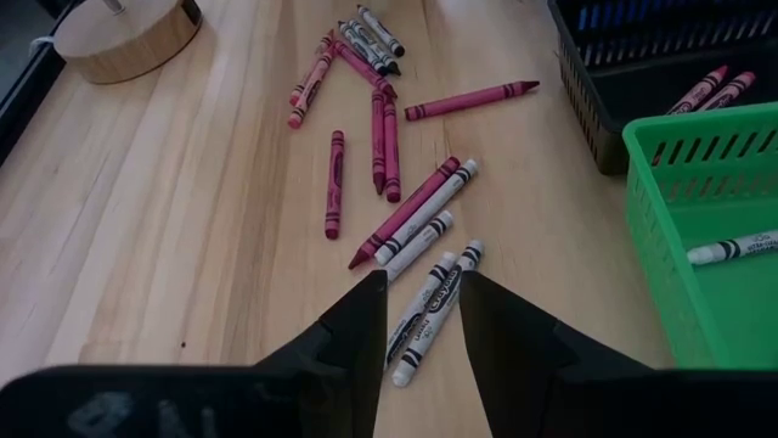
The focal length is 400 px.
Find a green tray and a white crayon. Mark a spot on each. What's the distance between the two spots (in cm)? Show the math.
Green tray: pixel (703, 156), depth ≈ 17.7 cm
White crayon: pixel (446, 297), depth ≈ 19.6 cm
Offset across the image ≈ 13.2 cm
Depth offset = 19.6 - 17.7 = 1.9 cm
Distance = sqrt(offset across the image^2 + depth offset^2) = sqrt(13.2^2 + 1.9^2) = 13.3 cm
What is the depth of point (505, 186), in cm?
23.0
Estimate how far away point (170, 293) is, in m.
0.236
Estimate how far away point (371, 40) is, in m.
0.322
